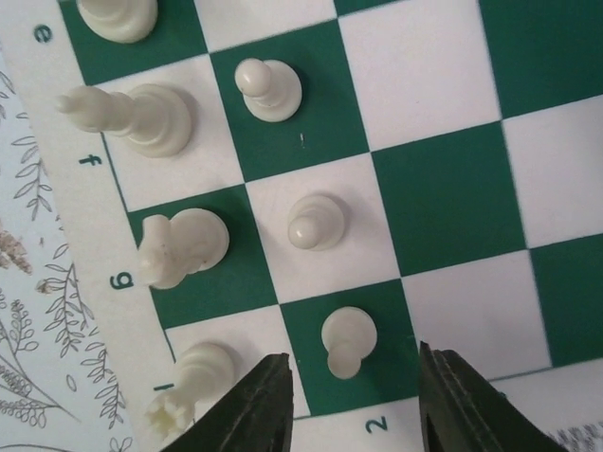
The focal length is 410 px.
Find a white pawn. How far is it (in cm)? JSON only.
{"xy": [348, 342], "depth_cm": 11.4}
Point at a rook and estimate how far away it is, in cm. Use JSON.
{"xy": [189, 374], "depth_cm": 11.7}
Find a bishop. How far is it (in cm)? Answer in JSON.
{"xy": [137, 115], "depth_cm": 9.9}
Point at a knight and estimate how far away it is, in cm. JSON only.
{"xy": [179, 246], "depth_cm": 9.9}
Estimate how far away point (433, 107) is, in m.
0.11
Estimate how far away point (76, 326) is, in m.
0.13
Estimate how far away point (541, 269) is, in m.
0.12
